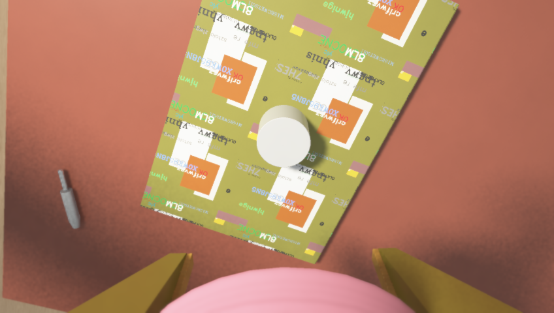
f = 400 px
### Pick the farther one: the cylinder located at <283, 136> or the plug located at <69, 201>.
the plug

### Pick the farther one: the surface at <536, 98> or the surface at <129, 257>.
the surface at <129, 257>

### Which is closer to where the photo was taken from, the surface at <304, 189> or the surface at <174, 13>?
the surface at <174, 13>

### How much distance separates the camera from the book located at <304, 70>?
approx. 26.4 cm

### is the surface at <255, 28> closer than 10 cm to the camera
no

### Distance of the surface at <231, 69> from the lens?
approx. 26.4 cm

### Need depth of the surface at <276, 160> from the camera.
approx. 26.1 cm

### distance from the cylinder located at <283, 136> to the plug located at <69, 201>?
approx. 18.4 cm

